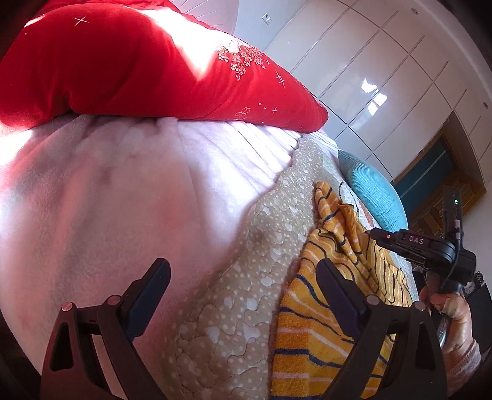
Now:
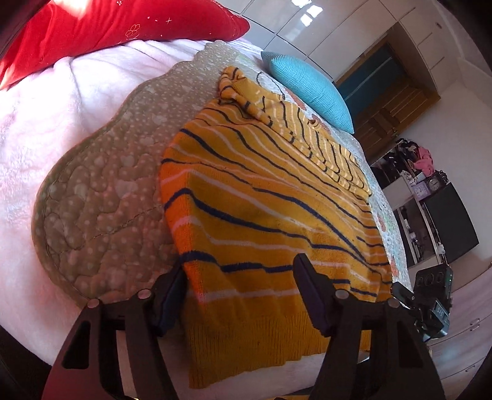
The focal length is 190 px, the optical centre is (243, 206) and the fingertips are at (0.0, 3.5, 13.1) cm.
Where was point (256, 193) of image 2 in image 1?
[342, 342]
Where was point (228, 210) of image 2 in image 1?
[322, 357]
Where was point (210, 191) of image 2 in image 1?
[318, 346]
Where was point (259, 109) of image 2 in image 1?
[352, 249]
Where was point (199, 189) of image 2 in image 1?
[312, 345]
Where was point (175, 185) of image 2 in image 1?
[295, 340]
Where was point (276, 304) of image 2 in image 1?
out of view
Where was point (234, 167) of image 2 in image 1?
[329, 313]
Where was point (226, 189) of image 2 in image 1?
[327, 343]
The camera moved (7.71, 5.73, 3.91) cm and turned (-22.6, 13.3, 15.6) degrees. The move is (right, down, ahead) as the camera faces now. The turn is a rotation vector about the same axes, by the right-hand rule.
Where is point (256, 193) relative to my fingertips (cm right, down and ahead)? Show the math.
In image 1: (342, 342)
Lens distortion: too large to triangulate
Depth ≈ 16.3 cm
Right of the camera = (x − centre x) × depth / focal length = (256 − 243) × 16.3 / 190 = 1.1 cm
Down from the camera = (y − centre y) × depth / focal length = (193 − 206) × 16.3 / 190 = -1.1 cm
From the fingertips = (right, down, depth) − fingertips = (1.1, -1.1, 16.3) − (0.0, 3.5, 13.1) = (1.1, -4.6, 3.2) cm
Is that point where the fingertips would close? no
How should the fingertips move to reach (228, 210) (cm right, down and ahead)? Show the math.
In image 1: (322, 357)
Lens distortion: too large to triangulate
Depth ≈ 14.2 cm
Right of the camera = (x − centre x) × depth / focal length = (228 − 243) × 14.2 / 190 = -1.1 cm
Down from the camera = (y − centre y) × depth / focal length = (210 − 206) × 14.2 / 190 = 0.3 cm
From the fingertips = (right, down, depth) − fingertips = (-1.1, 0.3, 14.2) − (0.0, 3.5, 13.1) = (-1.1, -3.2, 1.1) cm
Is that point where the fingertips would close? no
